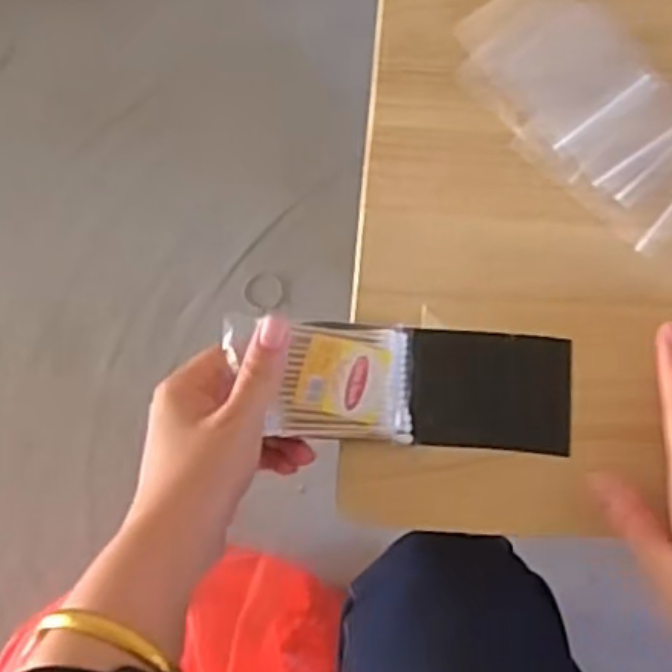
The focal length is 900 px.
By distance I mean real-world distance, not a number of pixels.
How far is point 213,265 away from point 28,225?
0.236m

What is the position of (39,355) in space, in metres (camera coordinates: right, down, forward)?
(-0.320, 0.026, 1.086)

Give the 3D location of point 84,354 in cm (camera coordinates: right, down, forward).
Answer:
(-26.7, 2.4, 106.7)

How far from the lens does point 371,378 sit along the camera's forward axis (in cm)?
47.5

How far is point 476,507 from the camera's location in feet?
1.526

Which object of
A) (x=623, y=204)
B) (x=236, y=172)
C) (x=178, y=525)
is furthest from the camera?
(x=236, y=172)

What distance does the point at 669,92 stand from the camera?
0.481 meters

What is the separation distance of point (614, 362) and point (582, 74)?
0.545 ft

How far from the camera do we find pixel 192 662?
0.777 m

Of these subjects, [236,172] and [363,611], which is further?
[236,172]

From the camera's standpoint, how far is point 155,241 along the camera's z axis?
3.572 feet

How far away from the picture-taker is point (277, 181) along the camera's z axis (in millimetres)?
1061

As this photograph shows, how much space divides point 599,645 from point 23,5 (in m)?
1.050

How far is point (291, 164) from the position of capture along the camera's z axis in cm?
106.3

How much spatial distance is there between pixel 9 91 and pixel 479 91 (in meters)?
0.865

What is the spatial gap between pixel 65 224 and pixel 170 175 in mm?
135

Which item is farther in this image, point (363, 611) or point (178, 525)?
point (363, 611)

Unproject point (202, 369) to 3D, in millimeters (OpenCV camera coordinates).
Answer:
(-65, 19, 487)

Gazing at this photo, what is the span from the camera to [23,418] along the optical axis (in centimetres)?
107.5

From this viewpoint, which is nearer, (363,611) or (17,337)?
(363,611)

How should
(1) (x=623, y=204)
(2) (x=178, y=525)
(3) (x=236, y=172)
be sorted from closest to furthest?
(2) (x=178, y=525) < (1) (x=623, y=204) < (3) (x=236, y=172)

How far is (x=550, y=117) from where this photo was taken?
0.497 metres

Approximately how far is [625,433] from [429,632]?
16.0 cm
